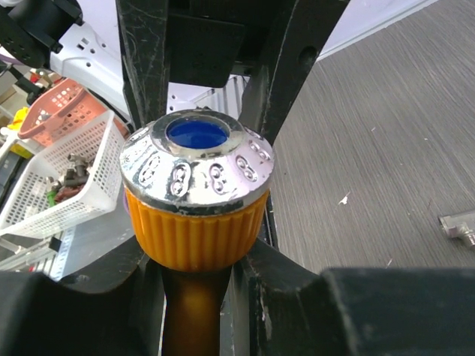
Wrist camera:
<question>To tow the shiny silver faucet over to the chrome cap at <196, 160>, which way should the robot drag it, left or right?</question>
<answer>left</answer>
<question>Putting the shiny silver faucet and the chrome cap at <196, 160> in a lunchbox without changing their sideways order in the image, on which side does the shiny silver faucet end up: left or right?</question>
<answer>right</answer>
